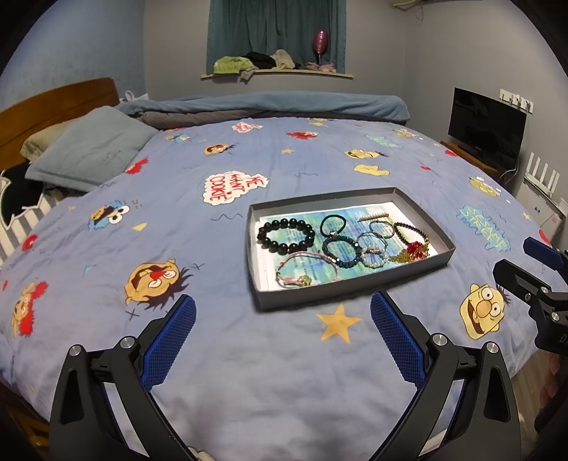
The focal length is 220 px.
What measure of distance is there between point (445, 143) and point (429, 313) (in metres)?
1.667

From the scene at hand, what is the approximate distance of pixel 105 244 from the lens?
0.325m

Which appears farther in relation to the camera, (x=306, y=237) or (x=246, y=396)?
(x=306, y=237)

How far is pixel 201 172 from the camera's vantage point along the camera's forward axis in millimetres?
550

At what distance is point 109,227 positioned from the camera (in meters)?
0.363

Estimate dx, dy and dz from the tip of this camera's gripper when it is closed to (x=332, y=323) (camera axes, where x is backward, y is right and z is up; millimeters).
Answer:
(-101, 56, -68)

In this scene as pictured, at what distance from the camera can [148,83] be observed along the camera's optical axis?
1587 mm

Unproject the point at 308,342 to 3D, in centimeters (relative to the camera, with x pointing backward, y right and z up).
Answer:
(-21.7, 2.6, -11.7)

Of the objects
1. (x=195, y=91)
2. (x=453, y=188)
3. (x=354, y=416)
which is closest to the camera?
(x=354, y=416)

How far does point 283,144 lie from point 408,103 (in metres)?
2.164

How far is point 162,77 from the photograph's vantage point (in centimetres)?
159.0

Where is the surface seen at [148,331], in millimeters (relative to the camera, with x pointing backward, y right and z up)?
(-71, -56, -40)

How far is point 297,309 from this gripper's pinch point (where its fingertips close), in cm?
12.8

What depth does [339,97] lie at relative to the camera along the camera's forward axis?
1100 millimetres

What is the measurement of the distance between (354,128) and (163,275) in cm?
101.7

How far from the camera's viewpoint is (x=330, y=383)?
18.3cm

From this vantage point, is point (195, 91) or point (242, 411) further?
point (195, 91)

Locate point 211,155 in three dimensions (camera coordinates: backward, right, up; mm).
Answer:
(-653, -238, 256)

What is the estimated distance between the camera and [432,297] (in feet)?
0.776

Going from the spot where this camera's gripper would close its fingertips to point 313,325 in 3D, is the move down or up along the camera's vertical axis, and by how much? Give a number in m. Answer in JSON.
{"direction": "down", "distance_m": 0.068}

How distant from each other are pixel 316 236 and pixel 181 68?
2394 mm

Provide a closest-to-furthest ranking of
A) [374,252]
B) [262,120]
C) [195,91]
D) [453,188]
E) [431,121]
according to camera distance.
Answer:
1. [374,252]
2. [453,188]
3. [262,120]
4. [431,121]
5. [195,91]

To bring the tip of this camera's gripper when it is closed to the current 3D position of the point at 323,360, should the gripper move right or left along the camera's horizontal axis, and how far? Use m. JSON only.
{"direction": "right", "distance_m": 0.042}

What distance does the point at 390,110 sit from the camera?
1083 mm

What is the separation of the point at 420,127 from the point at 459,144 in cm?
65.3

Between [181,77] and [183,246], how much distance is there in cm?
229.7

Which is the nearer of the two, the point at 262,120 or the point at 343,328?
the point at 343,328
